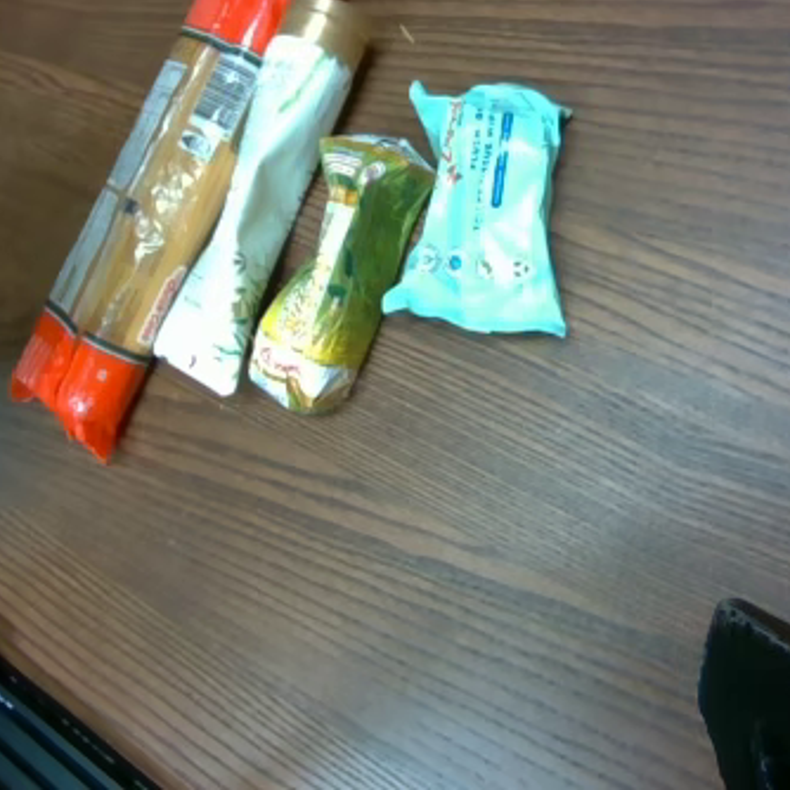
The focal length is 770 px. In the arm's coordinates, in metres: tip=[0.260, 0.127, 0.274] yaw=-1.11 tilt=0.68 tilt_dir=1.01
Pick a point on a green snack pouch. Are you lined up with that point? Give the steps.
Green snack pouch: at (320, 325)
Where the gripper would land, going straight down: (569, 515)
Gap right in the picture ≈ -0.105 m
Gap up in the picture ≈ 0.089 m
Picture right, in the arm's axes = (cos(yaw), sin(yaw)) = (cos(-1.11), sin(-1.11)) = (0.445, -0.896)
Picture up, in the arm's axes = (-sin(yaw), cos(yaw)) = (0.896, 0.445)
Move = gap right · picture right + gap up · picture up = -0.105 · (0.445, -0.896) + 0.089 · (0.896, 0.445) = (0.033, 0.134) m
New position = tip + move = (0.260, 0.127) + (0.033, 0.134) = (0.293, 0.261) m
Length of the move = √(0.033² + 0.134²) = 0.138 m
Lined up (within 0.02 m)? 0.138 ≥ 0.02, so no
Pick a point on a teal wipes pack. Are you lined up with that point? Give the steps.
Teal wipes pack: at (478, 277)
Where the gripper would land, going straight down: (569, 515)
Gap right in the picture ≈ -0.033 m
Gap up in the picture ≈ 0.110 m
Picture right, in the arm's axes = (cos(yaw), sin(yaw)) = (cos(-1.11), sin(-1.11)) = (0.445, -0.896)
Picture up, in the arm's axes = (-sin(yaw), cos(yaw)) = (0.896, 0.445)
Move = gap right · picture right + gap up · picture up = -0.033 · (0.445, -0.896) + 0.110 · (0.896, 0.445) = (0.084, 0.079) m
New position = tip + move = (0.260, 0.127) + (0.084, 0.079) = (0.344, 0.206) m
Length of the move = √(0.084² + 0.079²) = 0.115 m
Lined up (within 0.02 m)? 0.115 ≥ 0.02, so no
